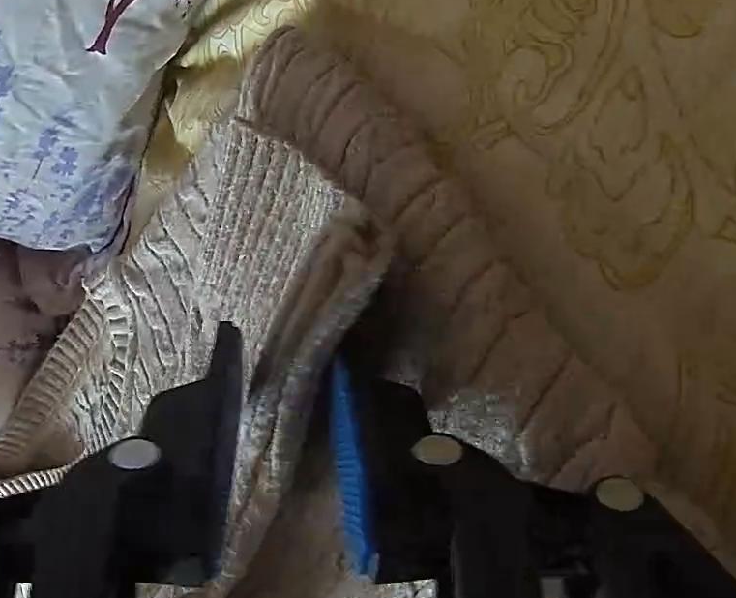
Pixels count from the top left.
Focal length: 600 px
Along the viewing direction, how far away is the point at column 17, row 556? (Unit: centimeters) 6.5 centimeters
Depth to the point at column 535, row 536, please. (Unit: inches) 2.8 inches
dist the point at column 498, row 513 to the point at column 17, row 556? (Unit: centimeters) 6.3 centimeters
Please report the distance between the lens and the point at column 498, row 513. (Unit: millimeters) 72 millimeters
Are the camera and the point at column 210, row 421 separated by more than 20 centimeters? no
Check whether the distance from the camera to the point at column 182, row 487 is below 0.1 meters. yes
